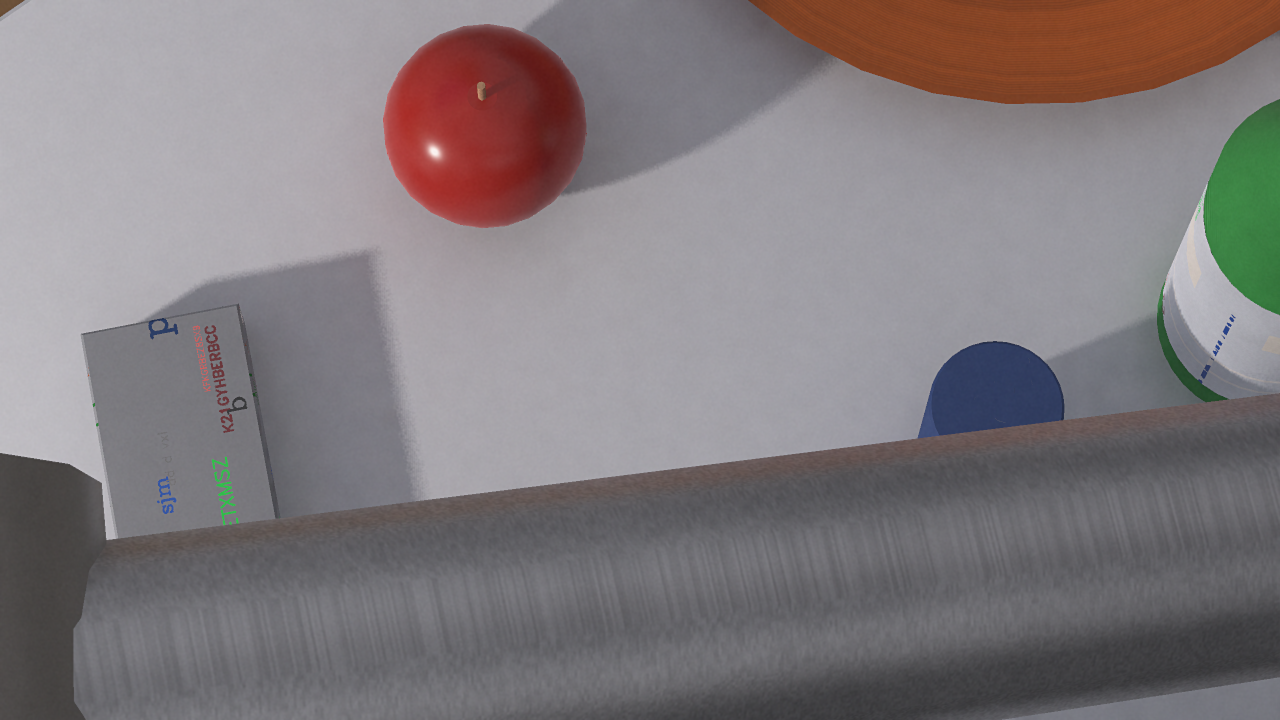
Operator: Which has the lower depth value, the spot at pixel (854,713) or the spot at pixel (189,430)?
Robot: spot at pixel (854,713)
Operator: What's the camera depth reading for the spot at pixel (164,457) in feet? Roughly is fine. Just the number.
Robot: 4
Operator: Estimate the camera's range to the spot at pixel (836,89). Answer in feet. Roughly is fine. Just the number.
Robot: 4
Operator: The spot at pixel (941,698) or the spot at pixel (31,449), farther from camera?
Robot: spot at pixel (31,449)
Operator: Please tell me the depth of the spot at pixel (980,407) as seen from the camera. Answer in feet. Roughly is fine. Just the number.
Robot: 4
